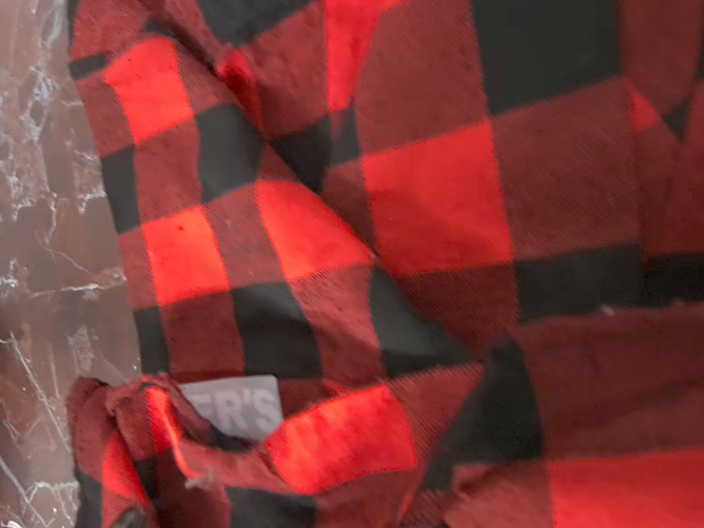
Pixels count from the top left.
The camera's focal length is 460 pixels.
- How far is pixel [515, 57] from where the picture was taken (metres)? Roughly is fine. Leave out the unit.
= 0.14
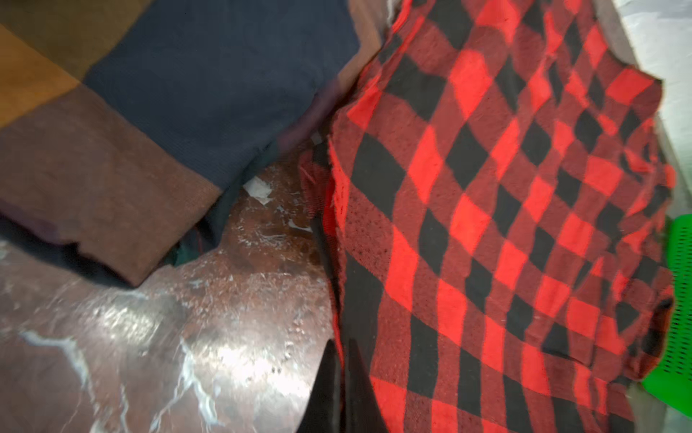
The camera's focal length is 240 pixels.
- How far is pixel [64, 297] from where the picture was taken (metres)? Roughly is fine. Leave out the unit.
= 0.12
